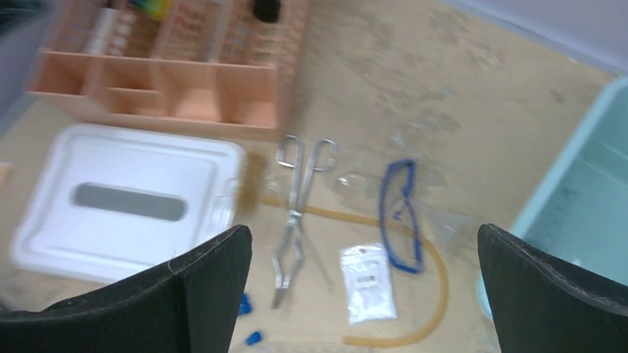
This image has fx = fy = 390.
Prompt: which way should the tan rubber tube move sideways to be horizontally centered in the image? select one please.
1. right
2. left
Response: 2

Prompt: In camera-relative terms, what left/right, up/down and forward/back movement carries the small packet located at (x=364, y=262) to the position of the tan rubber tube located at (x=411, y=338)?
1. 5.7 cm right, 8.7 cm up and 2.7 cm back
2. 5.7 cm left, 8.7 cm up and 2.7 cm back
3. 5.7 cm left, 8.7 cm down and 2.7 cm back
4. 5.7 cm right, 8.7 cm down and 2.7 cm back
Response: 4

